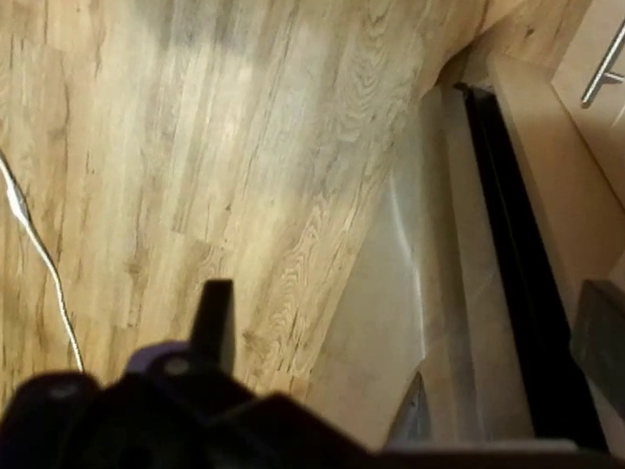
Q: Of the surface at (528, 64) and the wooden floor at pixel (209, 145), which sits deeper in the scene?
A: the wooden floor at pixel (209, 145)
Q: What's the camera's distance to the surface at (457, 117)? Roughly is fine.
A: about 94 cm
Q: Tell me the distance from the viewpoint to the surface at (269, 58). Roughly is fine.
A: about 116 cm
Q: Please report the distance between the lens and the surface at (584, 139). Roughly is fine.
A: about 79 cm
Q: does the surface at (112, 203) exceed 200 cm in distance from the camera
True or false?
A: false
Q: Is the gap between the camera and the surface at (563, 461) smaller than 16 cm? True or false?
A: true
